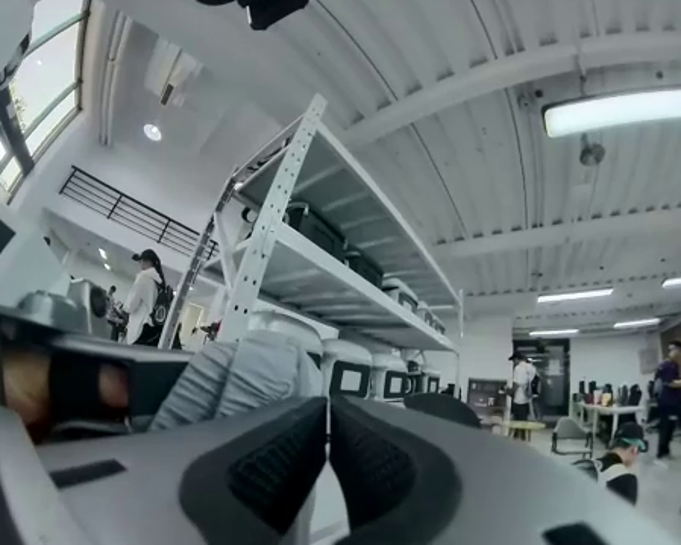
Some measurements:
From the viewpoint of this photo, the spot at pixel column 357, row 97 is 143.6 cm away.
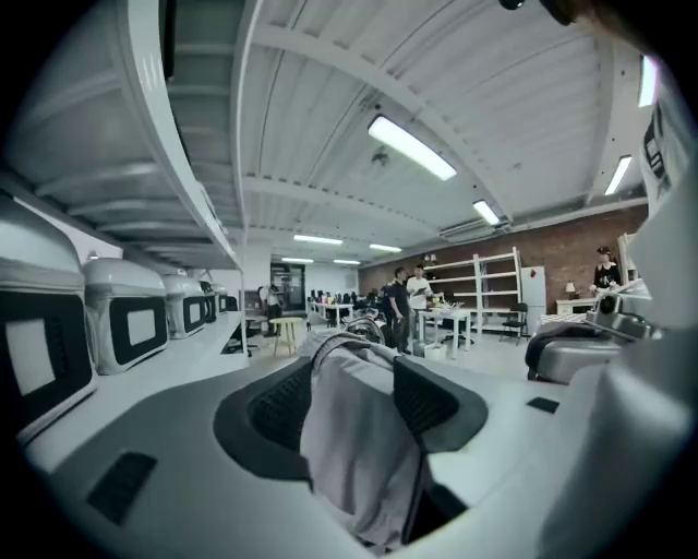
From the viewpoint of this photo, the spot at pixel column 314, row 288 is 481.2 cm away.
